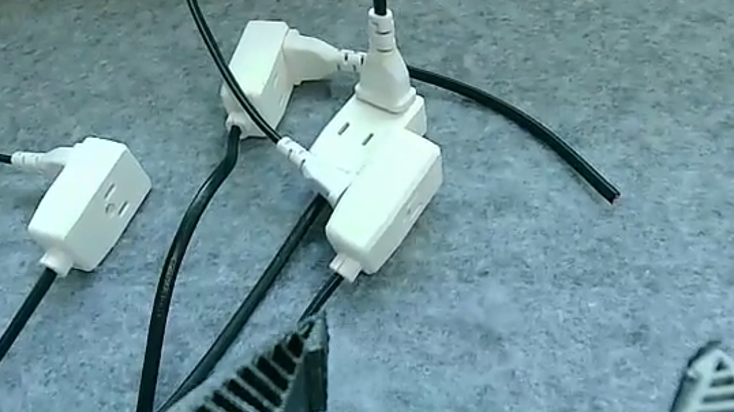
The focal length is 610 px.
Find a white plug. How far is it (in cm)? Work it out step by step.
Location: (87, 206)
Edges: (48, 266), (124, 145)
Size in the image = sqrt((124 - 48)^2 + (266 - 145)^2) = 143 px
Actual size ≈ 5.5 cm
Depth = focal length * actual size / size in the image = 610 * 5.5 / 143 = 23.5 cm
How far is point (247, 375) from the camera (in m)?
0.110
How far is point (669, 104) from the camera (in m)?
0.252
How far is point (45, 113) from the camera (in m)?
0.306
